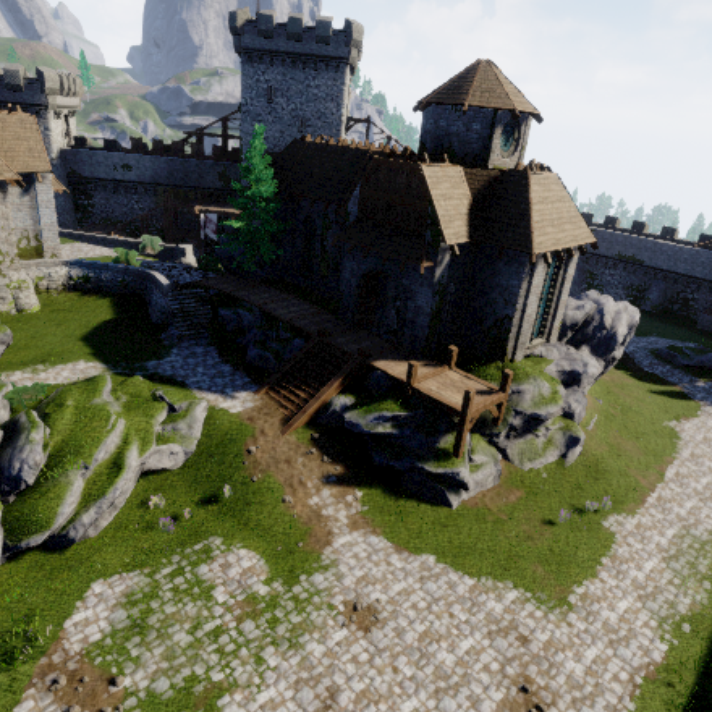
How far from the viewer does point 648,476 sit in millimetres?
25429

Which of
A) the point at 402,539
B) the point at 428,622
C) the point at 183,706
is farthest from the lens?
the point at 402,539

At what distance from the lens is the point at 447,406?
21.9 m

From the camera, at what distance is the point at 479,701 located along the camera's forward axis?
14857 mm

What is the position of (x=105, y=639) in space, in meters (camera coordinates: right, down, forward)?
(-7.28, 8.23, 15.42)

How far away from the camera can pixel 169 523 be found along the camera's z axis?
19.3 metres

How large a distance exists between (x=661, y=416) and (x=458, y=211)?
18.6m

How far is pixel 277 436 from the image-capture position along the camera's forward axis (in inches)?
900

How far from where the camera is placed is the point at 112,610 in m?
16.3

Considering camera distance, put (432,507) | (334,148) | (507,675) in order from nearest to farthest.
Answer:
1. (507,675)
2. (432,507)
3. (334,148)

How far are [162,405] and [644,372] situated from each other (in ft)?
107

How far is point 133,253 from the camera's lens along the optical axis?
115 ft

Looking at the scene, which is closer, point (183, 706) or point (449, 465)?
point (183, 706)

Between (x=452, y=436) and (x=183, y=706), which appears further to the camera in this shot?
(x=452, y=436)

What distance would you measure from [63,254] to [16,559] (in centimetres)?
2526

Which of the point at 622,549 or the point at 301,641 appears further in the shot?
the point at 622,549

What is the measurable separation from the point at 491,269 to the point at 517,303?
82.8 inches

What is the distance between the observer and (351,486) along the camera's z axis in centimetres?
2208

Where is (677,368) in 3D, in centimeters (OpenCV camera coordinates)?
(2371, 83, 3833)

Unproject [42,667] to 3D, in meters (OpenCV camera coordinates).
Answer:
(-8.54, 8.46, 14.48)

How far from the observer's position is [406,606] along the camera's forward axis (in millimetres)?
17457

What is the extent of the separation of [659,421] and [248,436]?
23981 millimetres

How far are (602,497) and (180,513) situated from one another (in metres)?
18.2
